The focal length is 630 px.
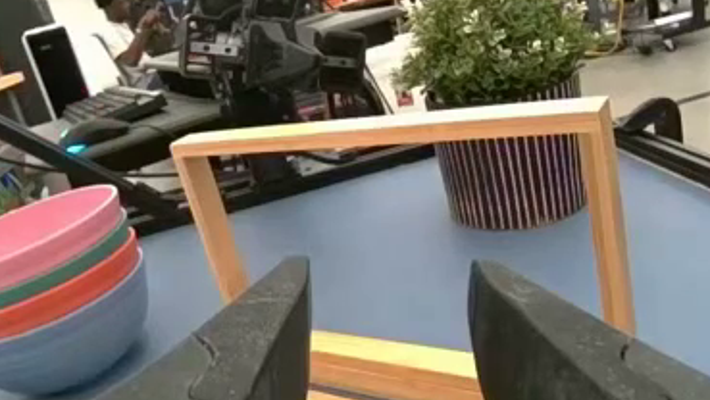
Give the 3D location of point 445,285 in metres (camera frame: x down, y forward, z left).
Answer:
(0.064, 0.474, -0.067)

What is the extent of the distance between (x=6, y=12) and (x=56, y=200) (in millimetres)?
4337

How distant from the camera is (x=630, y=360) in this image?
2.74 inches

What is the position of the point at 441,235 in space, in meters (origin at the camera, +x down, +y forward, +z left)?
(0.031, 0.555, -0.076)

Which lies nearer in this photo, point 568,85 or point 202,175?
point 202,175

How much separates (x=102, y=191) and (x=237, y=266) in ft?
0.58

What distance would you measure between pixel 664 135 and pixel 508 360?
0.68 m

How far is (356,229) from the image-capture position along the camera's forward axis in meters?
0.61

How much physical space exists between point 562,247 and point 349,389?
20.8cm

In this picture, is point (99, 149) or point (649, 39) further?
point (649, 39)

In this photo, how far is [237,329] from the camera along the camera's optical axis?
7.8 cm

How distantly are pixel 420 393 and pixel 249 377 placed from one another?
304 millimetres

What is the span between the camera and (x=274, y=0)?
1.948ft

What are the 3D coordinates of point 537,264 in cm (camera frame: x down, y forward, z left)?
(4.7, 46.9, -13.5)

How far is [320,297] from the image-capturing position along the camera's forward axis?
1.651ft

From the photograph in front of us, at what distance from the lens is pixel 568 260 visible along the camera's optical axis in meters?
0.47

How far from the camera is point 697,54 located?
3556mm

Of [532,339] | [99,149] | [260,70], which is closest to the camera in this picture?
[532,339]

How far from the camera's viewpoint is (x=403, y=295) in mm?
476

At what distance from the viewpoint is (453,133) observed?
0.938 ft

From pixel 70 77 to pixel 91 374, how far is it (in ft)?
6.73

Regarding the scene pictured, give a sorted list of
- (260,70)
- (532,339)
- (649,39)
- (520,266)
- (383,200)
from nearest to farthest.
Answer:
(532,339)
(520,266)
(260,70)
(383,200)
(649,39)
